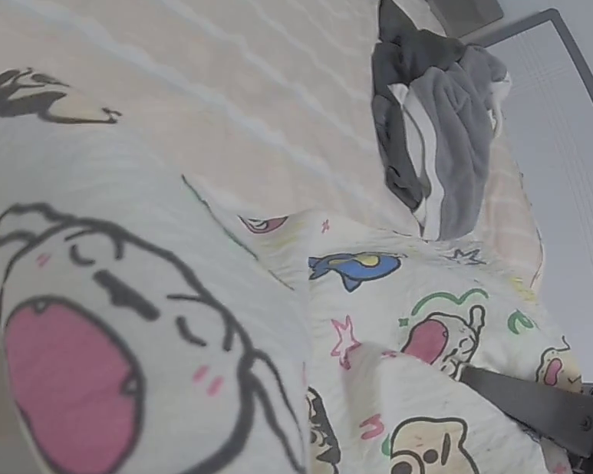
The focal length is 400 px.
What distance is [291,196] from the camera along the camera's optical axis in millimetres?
322

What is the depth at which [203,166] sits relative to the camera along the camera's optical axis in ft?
0.829

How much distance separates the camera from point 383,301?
184 mm

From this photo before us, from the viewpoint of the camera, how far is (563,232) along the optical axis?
1180mm

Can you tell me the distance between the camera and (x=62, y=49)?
7.42 inches

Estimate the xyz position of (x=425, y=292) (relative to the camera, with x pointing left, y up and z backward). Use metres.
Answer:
(-0.063, -0.026, -0.190)

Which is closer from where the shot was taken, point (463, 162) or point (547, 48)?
point (463, 162)

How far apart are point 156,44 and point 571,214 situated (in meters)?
1.359

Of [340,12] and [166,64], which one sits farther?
[340,12]

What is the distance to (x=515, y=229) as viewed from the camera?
3.042ft

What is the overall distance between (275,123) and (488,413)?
0.268 meters

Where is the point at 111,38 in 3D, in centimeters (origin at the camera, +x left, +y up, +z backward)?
(11.2, 12.6, -21.8)

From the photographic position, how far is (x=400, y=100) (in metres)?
0.551

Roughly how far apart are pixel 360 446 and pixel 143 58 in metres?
0.250

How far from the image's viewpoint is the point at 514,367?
173mm

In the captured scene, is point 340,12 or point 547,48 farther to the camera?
point 547,48

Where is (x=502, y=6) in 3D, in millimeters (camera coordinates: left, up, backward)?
(-890, 970, -1481)

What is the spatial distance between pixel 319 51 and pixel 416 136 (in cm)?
17.1

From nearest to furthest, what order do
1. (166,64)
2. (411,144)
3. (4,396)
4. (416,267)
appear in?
(4,396)
(416,267)
(166,64)
(411,144)

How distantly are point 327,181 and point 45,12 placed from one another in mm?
268

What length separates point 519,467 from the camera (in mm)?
135

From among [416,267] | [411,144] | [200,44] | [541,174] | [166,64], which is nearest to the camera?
[416,267]

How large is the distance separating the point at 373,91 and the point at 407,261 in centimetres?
41.7
